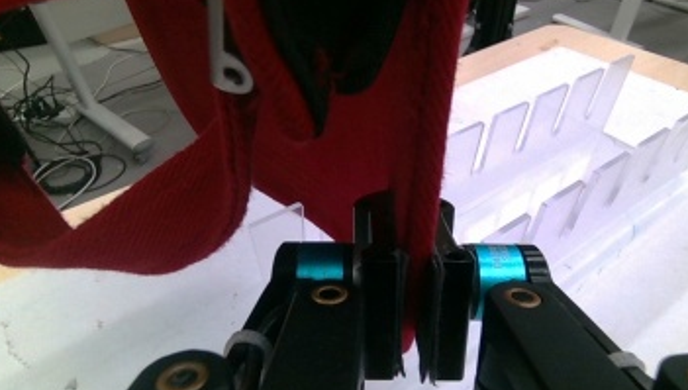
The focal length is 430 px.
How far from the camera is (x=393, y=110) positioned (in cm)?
8.5

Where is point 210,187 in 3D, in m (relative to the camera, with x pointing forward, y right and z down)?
(0.092, -0.028, -0.002)

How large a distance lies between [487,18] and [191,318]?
1.27 meters

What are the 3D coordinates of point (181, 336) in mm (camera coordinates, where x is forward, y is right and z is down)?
(216, -83, 72)

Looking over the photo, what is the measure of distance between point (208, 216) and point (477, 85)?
0.38 meters

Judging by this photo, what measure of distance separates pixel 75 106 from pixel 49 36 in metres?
0.26

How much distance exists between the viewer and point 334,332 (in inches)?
2.43

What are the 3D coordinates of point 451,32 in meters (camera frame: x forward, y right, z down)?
(0.068, 0.017, -0.026)

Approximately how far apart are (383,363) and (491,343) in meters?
0.02

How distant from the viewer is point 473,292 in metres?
0.08

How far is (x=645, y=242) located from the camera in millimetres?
255

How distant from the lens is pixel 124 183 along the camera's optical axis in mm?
1303

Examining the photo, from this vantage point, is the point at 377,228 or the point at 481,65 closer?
the point at 377,228

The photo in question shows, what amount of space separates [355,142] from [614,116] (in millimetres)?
362

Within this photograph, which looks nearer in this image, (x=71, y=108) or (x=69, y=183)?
(x=69, y=183)

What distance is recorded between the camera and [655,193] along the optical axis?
287mm

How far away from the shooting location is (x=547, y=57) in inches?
18.34

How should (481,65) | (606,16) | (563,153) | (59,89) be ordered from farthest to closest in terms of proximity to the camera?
(606,16), (59,89), (481,65), (563,153)

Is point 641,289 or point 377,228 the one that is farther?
point 641,289

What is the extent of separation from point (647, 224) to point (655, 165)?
41mm

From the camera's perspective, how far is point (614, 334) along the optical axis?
20.9cm

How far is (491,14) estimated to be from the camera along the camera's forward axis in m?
1.23

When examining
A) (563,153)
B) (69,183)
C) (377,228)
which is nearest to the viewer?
(377,228)
